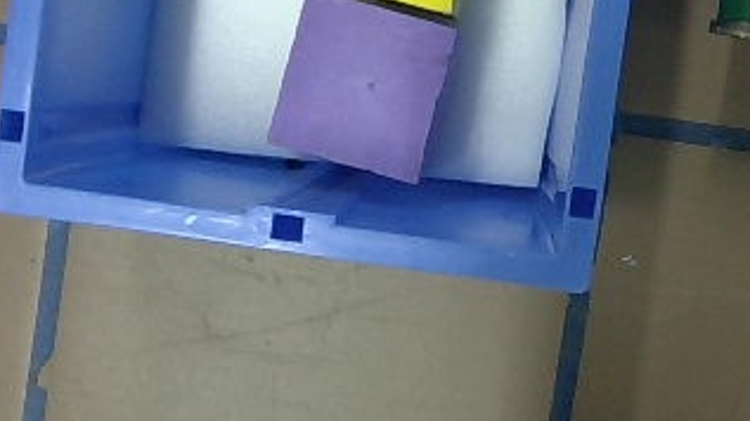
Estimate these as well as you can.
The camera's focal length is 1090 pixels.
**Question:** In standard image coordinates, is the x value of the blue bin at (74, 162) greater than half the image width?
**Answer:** no

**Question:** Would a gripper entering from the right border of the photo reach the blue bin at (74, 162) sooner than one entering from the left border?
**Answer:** no

